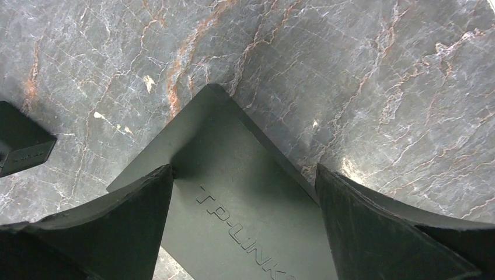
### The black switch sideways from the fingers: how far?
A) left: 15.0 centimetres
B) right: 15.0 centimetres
A

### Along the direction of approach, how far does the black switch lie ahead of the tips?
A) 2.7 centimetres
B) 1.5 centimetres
A

